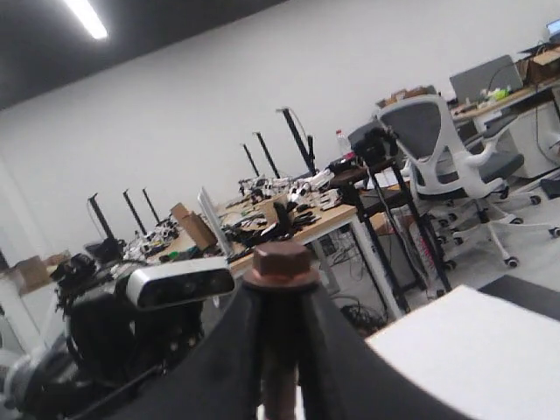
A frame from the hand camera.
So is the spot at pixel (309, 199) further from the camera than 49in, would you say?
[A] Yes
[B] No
[A] Yes
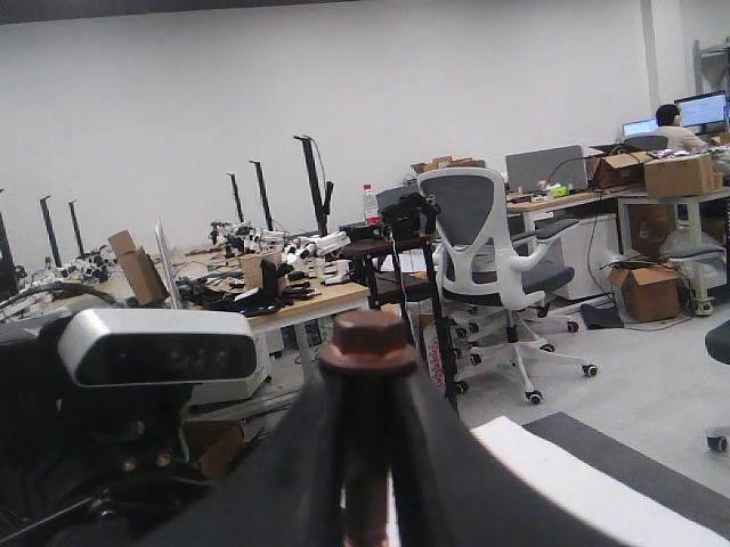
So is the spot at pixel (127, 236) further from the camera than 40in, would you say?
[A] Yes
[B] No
[A] Yes
